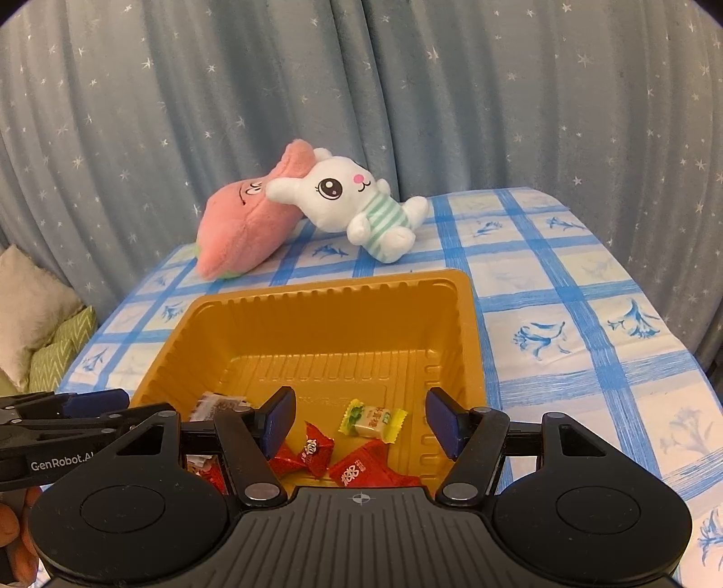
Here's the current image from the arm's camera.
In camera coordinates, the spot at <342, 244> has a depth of 50 cm.
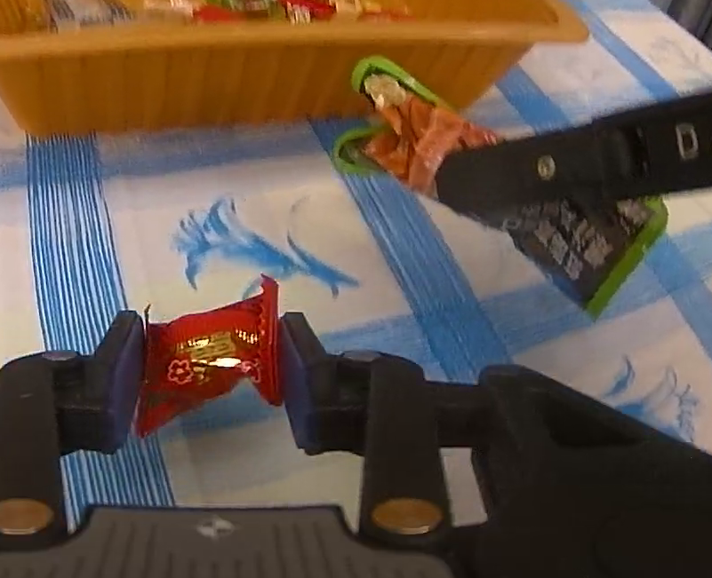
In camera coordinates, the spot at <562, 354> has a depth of 23 cm.
